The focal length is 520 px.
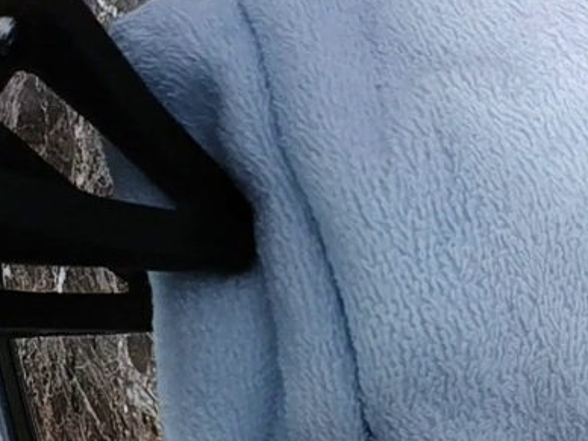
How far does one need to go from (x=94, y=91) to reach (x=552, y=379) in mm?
92

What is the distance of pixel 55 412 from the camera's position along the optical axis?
0.229 metres

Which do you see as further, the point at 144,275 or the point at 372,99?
the point at 144,275

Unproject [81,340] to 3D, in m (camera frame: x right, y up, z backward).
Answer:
(-0.093, -0.053, -0.211)

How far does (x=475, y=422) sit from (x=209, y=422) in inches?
1.81

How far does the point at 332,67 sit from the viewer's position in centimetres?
9.3

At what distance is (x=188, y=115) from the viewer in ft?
0.331

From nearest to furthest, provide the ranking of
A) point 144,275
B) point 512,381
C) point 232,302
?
point 512,381 < point 232,302 < point 144,275

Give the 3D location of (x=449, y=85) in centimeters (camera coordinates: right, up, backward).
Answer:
(2.8, 2.4, -8.9)

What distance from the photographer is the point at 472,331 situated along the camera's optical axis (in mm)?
82

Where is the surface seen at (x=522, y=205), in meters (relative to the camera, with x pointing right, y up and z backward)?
(0.037, 0.003, -0.080)

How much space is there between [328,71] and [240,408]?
0.208ft

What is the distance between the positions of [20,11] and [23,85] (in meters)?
0.265

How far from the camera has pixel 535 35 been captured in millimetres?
81

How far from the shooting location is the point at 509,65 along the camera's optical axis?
83mm

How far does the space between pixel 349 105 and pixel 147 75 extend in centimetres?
4.1

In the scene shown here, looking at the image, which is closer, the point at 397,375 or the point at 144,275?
the point at 397,375

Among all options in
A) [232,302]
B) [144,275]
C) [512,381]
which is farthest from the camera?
[144,275]

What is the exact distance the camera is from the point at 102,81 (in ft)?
0.279

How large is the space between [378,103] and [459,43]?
0.019 meters

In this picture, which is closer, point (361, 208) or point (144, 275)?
point (361, 208)

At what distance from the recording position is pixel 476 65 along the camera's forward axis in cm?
8.6

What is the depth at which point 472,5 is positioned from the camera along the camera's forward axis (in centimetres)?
8.8
